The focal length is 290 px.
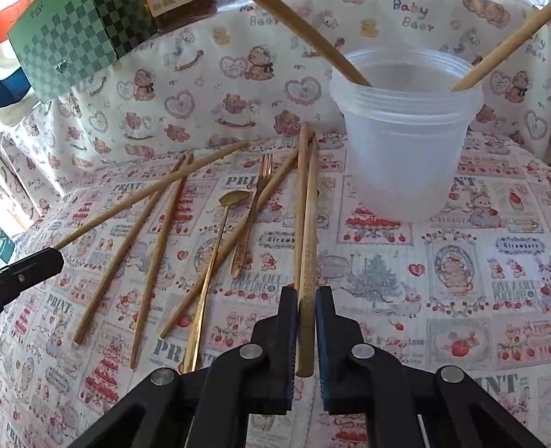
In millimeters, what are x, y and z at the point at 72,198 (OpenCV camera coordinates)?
(-314, -37, 362)

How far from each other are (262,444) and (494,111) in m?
0.34

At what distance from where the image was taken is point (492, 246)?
0.16 metres

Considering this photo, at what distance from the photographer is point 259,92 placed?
267mm

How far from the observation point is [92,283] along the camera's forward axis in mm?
232

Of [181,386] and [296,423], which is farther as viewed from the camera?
[296,423]

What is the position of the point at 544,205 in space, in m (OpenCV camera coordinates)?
(0.225, -0.015, 0.164)

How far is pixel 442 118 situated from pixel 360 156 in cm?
6.1

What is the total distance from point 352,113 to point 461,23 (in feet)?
0.53

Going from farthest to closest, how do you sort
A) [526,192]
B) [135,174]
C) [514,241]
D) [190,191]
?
1. [135,174]
2. [190,191]
3. [526,192]
4. [514,241]

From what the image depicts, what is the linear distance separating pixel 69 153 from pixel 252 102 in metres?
0.32

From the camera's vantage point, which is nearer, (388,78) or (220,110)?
(388,78)

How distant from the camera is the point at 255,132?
1.002ft

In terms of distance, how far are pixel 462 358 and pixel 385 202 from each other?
0.12 meters

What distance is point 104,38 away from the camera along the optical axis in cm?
20.6

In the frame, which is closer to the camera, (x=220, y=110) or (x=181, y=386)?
(x=181, y=386)

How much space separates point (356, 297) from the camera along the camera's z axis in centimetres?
16.8

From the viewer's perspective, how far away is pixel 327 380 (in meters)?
0.07

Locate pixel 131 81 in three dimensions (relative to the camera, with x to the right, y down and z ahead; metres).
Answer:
(-0.165, -0.156, 0.265)

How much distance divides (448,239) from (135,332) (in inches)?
9.34

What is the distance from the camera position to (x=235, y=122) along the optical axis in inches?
11.73

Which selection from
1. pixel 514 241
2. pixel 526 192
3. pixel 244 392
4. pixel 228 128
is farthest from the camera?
pixel 228 128

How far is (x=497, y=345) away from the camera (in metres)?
0.12
